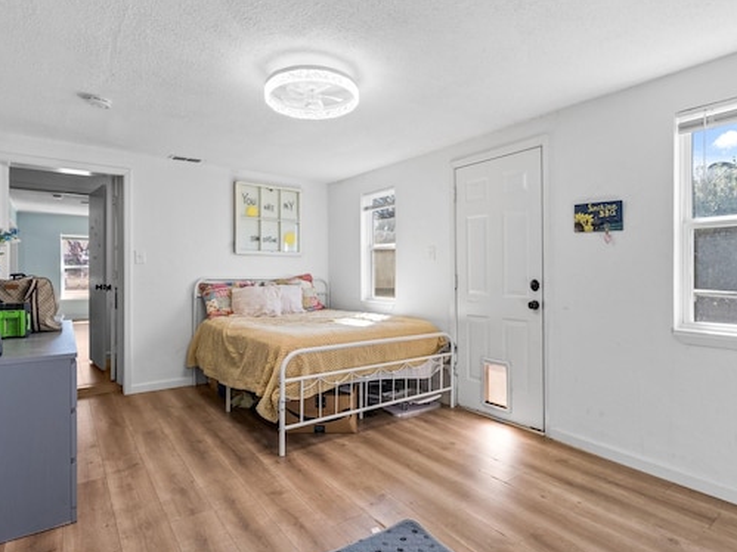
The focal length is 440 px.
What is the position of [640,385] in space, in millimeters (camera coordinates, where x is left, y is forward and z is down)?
(-1570, 2514, 634)

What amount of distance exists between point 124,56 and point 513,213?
2.57 meters

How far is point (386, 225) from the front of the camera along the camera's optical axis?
466 centimetres

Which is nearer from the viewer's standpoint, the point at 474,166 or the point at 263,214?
the point at 474,166

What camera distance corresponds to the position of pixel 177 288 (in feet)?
14.4

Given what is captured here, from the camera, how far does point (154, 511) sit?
2178 millimetres

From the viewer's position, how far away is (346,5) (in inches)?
70.4

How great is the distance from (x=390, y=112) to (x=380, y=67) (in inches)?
26.5

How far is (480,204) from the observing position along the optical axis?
3496 millimetres

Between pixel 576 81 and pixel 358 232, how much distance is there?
9.10ft

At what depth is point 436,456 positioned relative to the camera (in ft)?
9.02

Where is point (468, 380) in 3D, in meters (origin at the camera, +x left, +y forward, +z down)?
(-0.83, 3.64, 0.86)

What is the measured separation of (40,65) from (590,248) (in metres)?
3.27

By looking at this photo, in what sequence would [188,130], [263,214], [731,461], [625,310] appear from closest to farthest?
1. [731,461]
2. [625,310]
3. [188,130]
4. [263,214]

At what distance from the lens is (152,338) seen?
4.26 metres

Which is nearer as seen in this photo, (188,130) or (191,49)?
(191,49)

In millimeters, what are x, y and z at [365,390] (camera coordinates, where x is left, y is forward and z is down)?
(16, 3356, 860)

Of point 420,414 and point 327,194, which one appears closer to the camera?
point 420,414

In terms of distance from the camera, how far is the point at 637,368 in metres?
2.53

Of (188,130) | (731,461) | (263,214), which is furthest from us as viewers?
(263,214)

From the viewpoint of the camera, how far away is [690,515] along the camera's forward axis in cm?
204

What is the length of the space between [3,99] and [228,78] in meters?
1.53

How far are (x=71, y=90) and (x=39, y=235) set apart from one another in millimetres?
7306
